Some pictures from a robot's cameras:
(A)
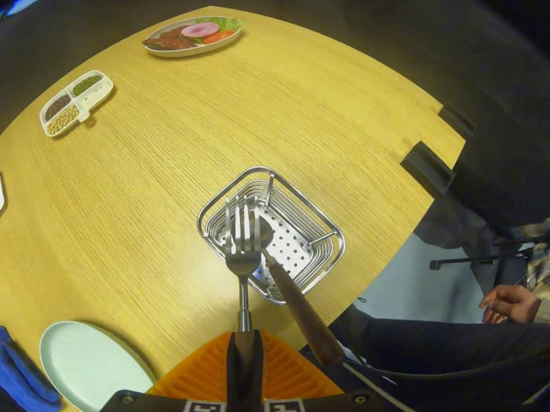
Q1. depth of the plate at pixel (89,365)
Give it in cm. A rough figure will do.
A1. roughly 18 centimetres

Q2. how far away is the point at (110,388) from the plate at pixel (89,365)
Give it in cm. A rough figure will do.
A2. roughly 5 centimetres

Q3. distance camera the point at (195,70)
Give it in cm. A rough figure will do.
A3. roughly 37 centimetres

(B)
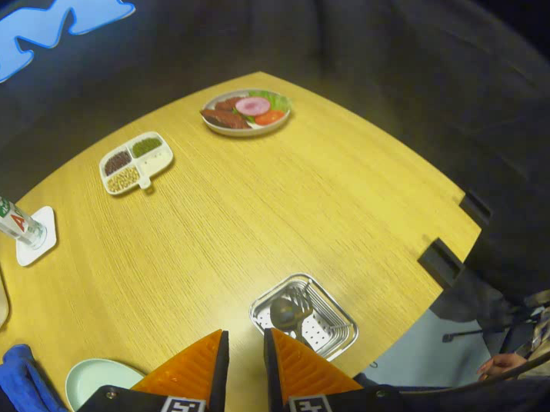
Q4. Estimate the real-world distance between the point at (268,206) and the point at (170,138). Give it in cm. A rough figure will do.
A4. roughly 30 centimetres

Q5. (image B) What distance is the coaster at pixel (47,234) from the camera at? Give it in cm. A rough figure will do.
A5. roughly 32 centimetres

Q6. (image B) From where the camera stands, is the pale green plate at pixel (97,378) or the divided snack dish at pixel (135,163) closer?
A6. the pale green plate

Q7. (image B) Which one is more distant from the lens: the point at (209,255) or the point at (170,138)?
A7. the point at (170,138)

